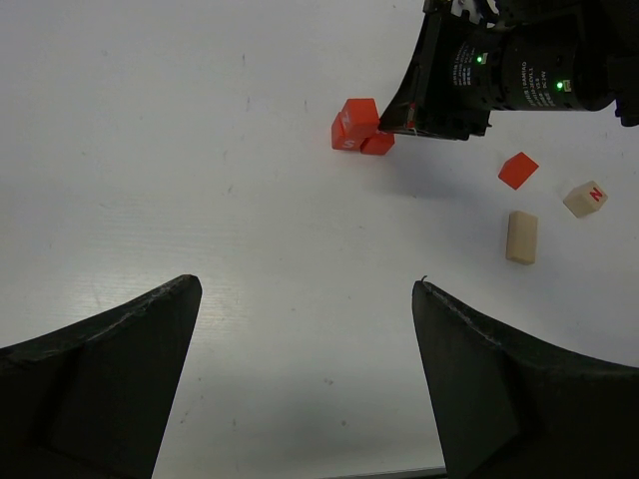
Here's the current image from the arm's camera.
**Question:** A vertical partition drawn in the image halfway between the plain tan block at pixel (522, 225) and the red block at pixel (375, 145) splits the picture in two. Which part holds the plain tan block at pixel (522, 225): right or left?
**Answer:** Right.

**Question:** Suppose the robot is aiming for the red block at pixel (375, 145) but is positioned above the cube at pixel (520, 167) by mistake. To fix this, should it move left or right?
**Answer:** Left.

